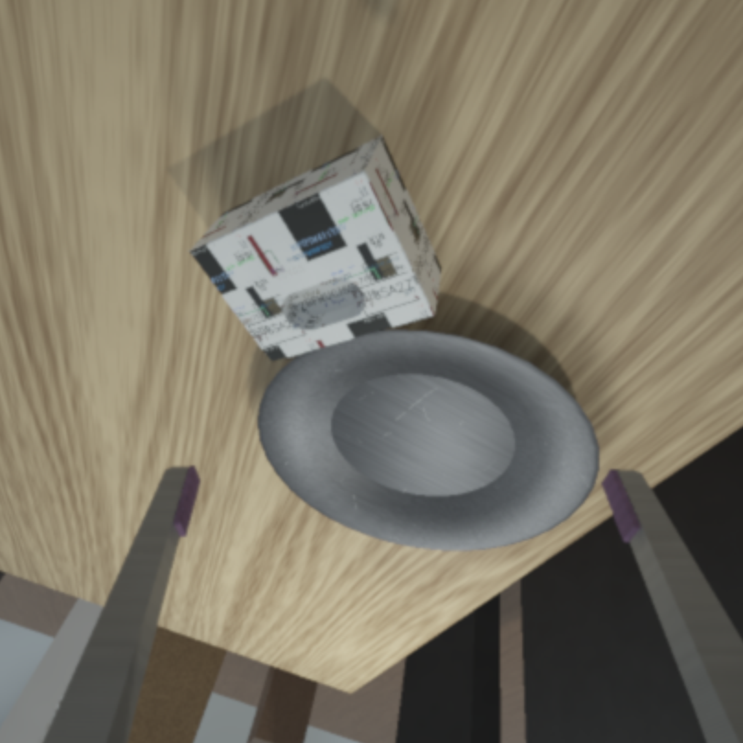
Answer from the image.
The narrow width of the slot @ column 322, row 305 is 2.0 centimetres.
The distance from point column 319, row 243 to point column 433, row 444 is 16.4 centimetres.
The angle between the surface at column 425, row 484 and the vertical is 90°.
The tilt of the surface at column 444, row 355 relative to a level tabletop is 23°.
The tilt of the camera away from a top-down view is 44°.
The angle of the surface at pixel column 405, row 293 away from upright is 90°.
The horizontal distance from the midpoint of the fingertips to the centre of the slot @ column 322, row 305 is 5.5 centimetres.
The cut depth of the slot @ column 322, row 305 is 1.2 centimetres.
